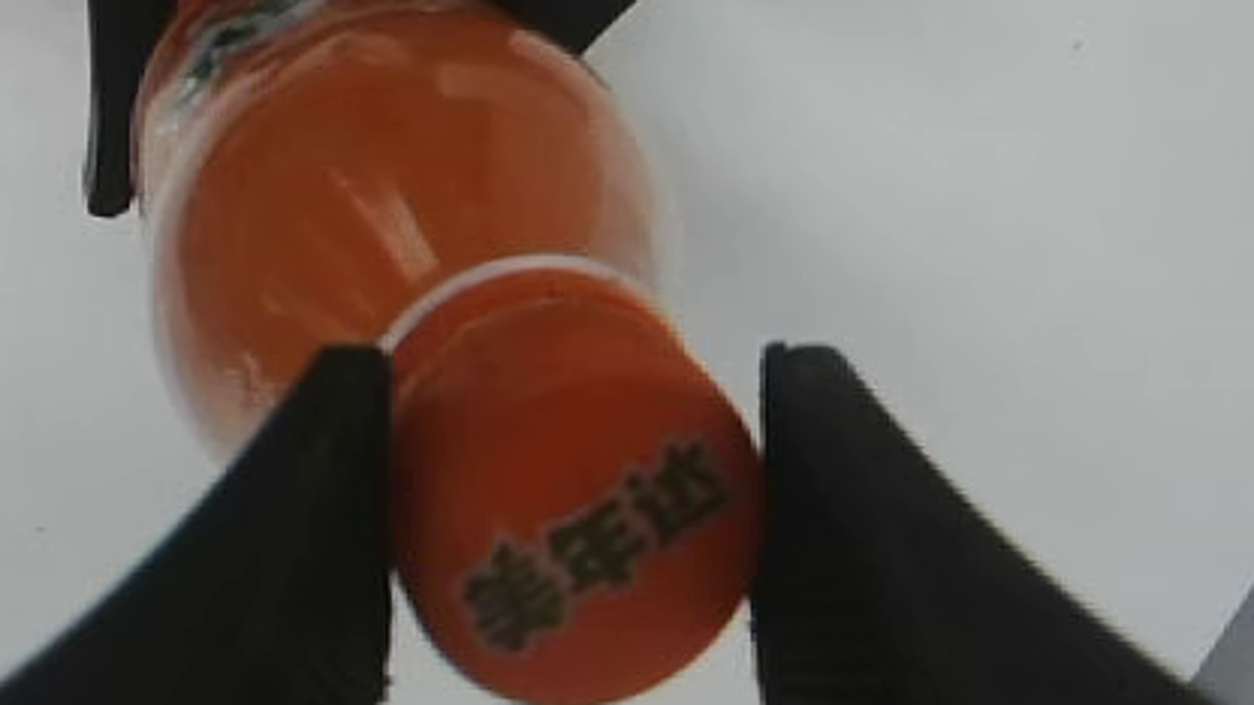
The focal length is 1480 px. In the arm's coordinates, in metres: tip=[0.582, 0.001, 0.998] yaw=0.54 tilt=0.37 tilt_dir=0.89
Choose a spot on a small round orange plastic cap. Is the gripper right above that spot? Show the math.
Small round orange plastic cap: at (574, 531)
Spot straight below the gripper: (581, 468)
Error right in the image ≈ -0.005 m
Error up in the image ≈ 0.002 m
Image right, in the arm's axes = (cos(yaw), sin(yaw)) = (cos(0.54), sin(0.54)) = (0.858, 0.514)
Image up, in the arm's axes = (-sin(yaw), cos(yaw)) = (-0.514, 0.858)
Move = error right · image right + error up · image up = -0.005 · (0.858, 0.514) + 0.002 · (-0.514, 0.858) = (-0.005, -0.001) m
Goal = tip + move = (0.582, 0.001) + (-0.005, -0.001) = (0.577, 0.000) m
Length of the move = √((-0.005)² + (-0.001)²) = 0.005 m
Lined up (within 0.02 m)? 0.005 < 0.02, so yes
